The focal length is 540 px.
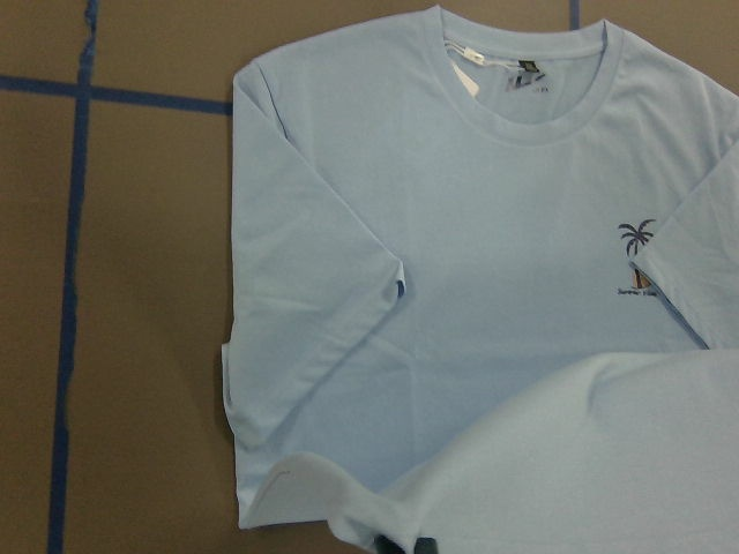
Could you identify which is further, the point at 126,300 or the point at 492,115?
the point at 492,115

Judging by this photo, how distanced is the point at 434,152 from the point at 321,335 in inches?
6.92

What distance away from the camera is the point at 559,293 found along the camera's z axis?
18.23 inches

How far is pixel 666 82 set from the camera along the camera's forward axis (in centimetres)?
50.5

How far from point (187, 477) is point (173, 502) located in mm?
20

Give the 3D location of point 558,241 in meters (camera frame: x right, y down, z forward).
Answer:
(0.163, -0.033, 0.466)

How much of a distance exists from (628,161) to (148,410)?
0.455 m

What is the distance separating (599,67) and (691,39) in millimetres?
111

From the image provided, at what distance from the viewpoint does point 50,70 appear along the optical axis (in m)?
0.382

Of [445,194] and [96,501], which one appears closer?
[96,501]

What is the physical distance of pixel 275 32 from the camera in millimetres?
421

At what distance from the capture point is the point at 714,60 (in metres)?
0.520

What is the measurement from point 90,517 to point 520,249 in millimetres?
384

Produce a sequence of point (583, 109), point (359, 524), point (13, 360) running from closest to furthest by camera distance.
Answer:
point (359, 524)
point (13, 360)
point (583, 109)

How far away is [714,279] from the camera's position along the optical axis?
501 mm

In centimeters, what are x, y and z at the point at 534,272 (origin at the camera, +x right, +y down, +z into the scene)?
(14.0, -0.6, 45.9)

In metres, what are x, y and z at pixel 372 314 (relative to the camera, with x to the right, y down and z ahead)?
(0.002, 0.027, 0.424)

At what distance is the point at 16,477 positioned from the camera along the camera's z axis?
1.190 feet

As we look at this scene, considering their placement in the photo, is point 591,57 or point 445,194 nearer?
point 445,194

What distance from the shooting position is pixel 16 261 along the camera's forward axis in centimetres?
37.0

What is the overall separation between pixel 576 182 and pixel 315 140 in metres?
0.232

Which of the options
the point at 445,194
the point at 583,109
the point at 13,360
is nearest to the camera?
the point at 13,360

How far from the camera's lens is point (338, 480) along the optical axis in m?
0.185
